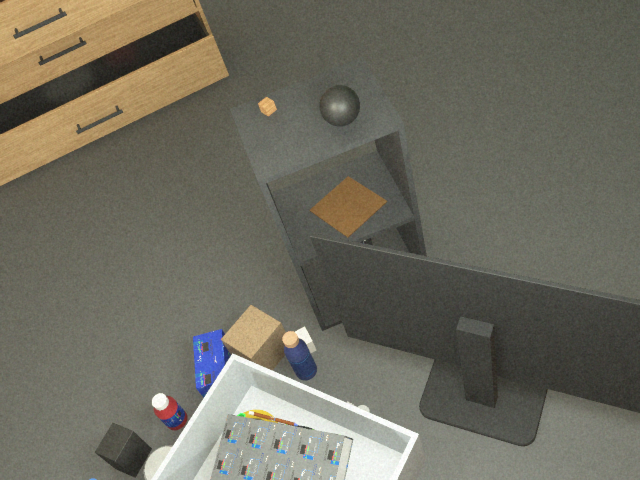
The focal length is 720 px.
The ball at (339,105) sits 1.15 meters from the camera.
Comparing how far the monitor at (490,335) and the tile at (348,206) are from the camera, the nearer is the monitor.
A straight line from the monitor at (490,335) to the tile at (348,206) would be 0.40 meters long.
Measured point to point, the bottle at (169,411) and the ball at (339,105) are 0.70 meters apart.
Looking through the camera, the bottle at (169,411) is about 1.42 meters away.
